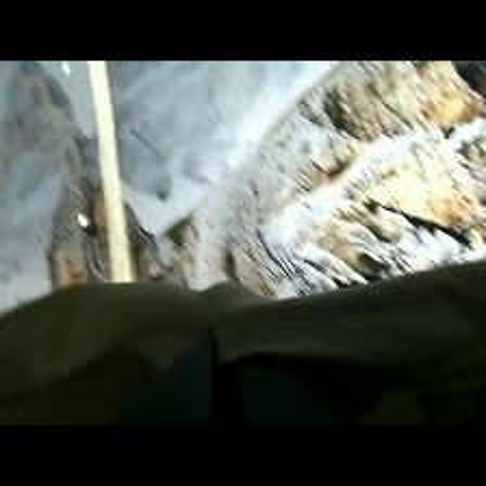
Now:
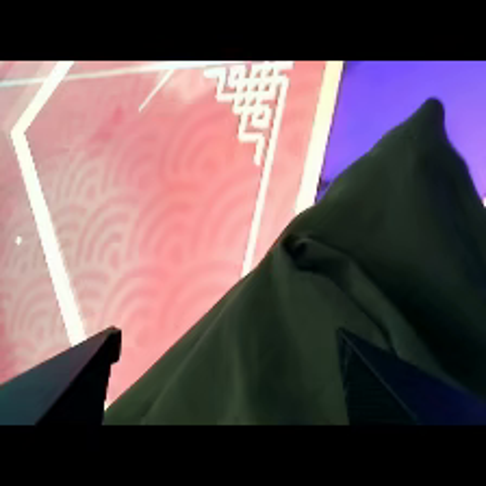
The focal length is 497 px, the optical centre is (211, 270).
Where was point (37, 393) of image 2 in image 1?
on the gripper
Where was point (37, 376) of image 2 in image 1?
on the gripper
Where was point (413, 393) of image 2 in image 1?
on the gripper
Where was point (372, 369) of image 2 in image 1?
on the gripper
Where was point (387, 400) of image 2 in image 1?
on the gripper
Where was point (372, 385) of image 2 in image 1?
on the gripper
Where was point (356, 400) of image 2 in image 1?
on the gripper
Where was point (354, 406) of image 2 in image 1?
on the gripper
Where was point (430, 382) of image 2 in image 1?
on the gripper
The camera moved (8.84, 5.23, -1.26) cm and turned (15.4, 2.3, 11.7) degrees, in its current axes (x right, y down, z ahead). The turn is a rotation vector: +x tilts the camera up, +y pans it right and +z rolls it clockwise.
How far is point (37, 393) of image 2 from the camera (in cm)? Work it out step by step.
Same point in image 1: it moves with the camera, so can't triangulate
Estimated depth ~ 13.4 cm
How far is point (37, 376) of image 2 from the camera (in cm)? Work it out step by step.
Same point in image 1: it moves with the camera, so can't triangulate
Estimated depth ~ 14.5 cm
